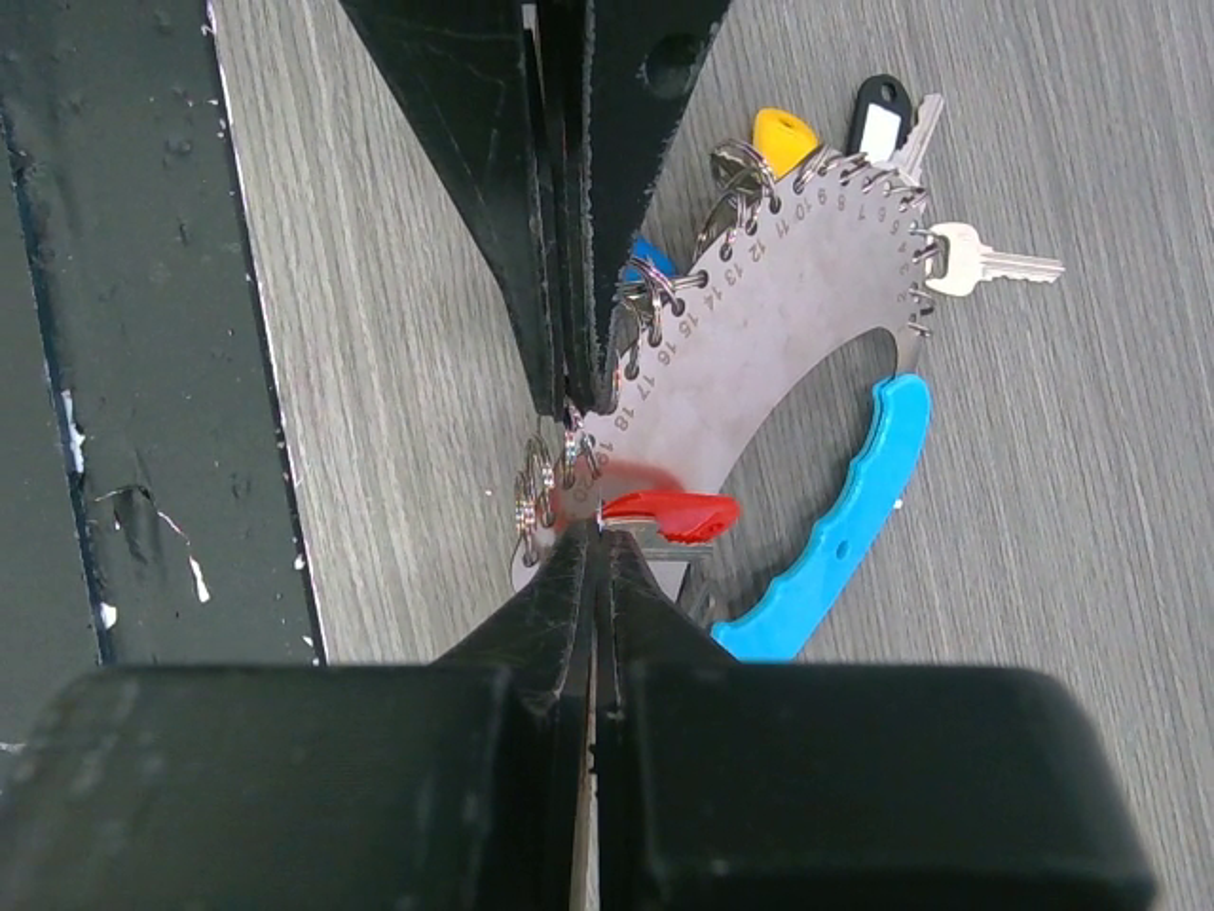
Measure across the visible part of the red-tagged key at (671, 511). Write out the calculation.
Physical span: about 1.1 cm
Edges: (668, 540), (673, 493)
Span in pixels = sqrt((673 - 668)^2 + (540 - 493)^2) = 47 px
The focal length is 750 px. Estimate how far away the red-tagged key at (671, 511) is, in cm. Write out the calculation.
Distance = focal length * physical span / span in pixels = 750 * 1.1 / 47 = 17.6 cm
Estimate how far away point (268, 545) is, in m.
0.225
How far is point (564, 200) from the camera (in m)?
0.110
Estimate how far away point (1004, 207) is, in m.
0.255
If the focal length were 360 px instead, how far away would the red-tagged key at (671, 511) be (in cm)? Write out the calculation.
Distance = focal length * physical span / span in pixels = 360 * 1.1 / 47 = 8.4 cm
